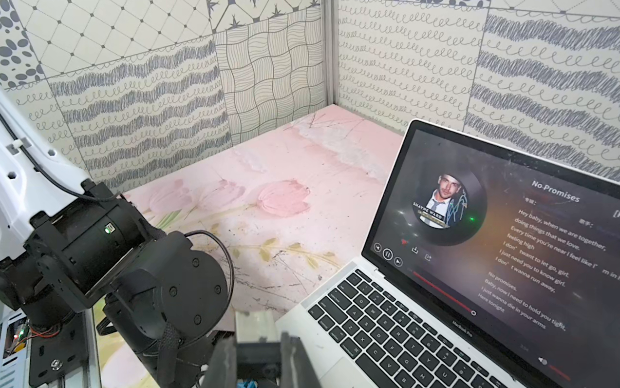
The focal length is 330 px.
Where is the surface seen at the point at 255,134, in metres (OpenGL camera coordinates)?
(-0.158, 0.159, -0.900)

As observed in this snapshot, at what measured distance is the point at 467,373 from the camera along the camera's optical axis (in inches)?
15.85

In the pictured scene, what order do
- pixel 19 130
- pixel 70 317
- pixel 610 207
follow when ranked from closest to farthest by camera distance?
pixel 19 130 < pixel 610 207 < pixel 70 317

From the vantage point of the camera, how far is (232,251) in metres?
0.552

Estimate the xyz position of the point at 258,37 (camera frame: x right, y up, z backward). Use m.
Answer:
(-0.130, 0.362, -0.777)

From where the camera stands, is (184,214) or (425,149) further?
(184,214)

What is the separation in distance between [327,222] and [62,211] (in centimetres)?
42.2

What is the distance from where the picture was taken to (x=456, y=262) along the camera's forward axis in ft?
1.442

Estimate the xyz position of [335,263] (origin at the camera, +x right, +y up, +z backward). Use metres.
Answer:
(0.035, -0.099, -0.529)

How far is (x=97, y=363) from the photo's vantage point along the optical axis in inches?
16.18

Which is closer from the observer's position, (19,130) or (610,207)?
(19,130)

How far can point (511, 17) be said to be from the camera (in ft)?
1.866

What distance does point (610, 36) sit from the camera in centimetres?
49.5

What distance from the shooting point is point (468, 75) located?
0.661m

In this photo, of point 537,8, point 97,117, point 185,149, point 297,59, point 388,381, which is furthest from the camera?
point 297,59

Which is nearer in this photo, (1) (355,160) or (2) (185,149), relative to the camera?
(1) (355,160)

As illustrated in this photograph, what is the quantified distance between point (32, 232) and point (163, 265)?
118 millimetres

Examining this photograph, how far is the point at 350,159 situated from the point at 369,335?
388 mm

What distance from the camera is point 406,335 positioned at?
0.435 m

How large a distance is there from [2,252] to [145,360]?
24.3 cm

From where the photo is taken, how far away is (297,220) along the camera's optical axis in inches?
23.79

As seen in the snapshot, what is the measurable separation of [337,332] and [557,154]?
1.499ft

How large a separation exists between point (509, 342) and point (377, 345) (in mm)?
136
